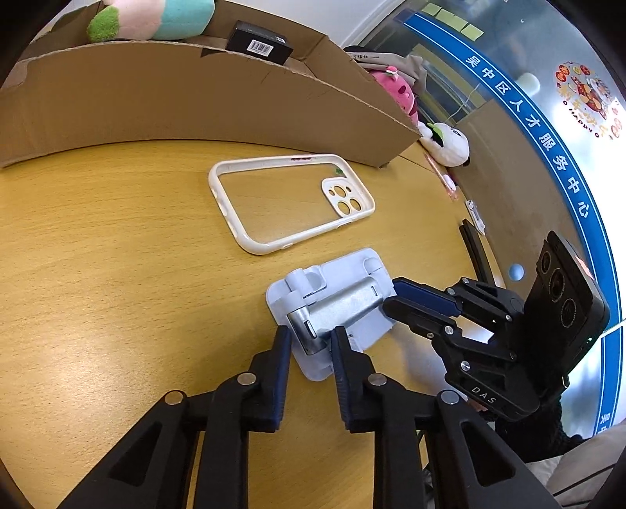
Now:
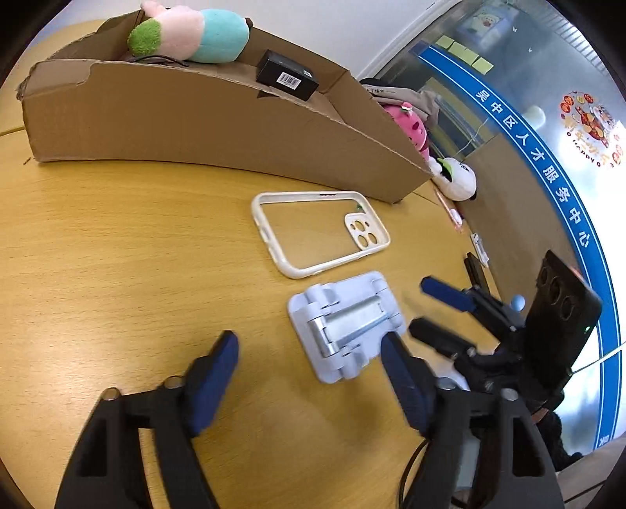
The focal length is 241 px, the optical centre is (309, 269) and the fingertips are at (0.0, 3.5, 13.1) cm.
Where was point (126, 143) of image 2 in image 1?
[74, 132]
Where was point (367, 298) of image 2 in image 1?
[358, 281]
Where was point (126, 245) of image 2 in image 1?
[72, 238]
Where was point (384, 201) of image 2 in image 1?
[369, 165]
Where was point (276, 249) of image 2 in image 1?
[236, 222]
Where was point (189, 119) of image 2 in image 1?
[134, 93]
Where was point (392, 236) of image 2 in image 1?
[377, 201]
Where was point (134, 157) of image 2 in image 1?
[84, 145]
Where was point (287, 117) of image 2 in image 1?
[246, 73]
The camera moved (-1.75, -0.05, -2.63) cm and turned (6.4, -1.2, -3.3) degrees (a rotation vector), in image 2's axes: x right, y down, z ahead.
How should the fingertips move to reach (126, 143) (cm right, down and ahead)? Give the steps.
Same point in image 1: (74, 132)
Lens distortion: too large to triangulate
Depth ~ 11.3 cm
Right of the camera ~ -12.6 cm
Down from the camera ~ -8.7 cm
From the fingertips = (right, down, depth) - fingertips = (-12.6, -8.7, 11.3) - (0.0, 3.5, 13.1) = (-12.6, -12.2, -1.8) cm
Would the fingertips close on that exact spot? no
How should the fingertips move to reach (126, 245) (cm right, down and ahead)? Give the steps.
Same point in image 1: (72, 238)
Lens distortion: too large to triangulate
Depth ~ 11.3 cm
Right of the camera ~ -10.9 cm
Down from the camera ~ -1.5 cm
From the fingertips = (right, down, depth) - fingertips = (-10.9, -1.5, 11.3) - (0.0, 3.5, 13.1) = (-10.9, -5.0, -1.8) cm
Would the fingertips close on that exact spot? no
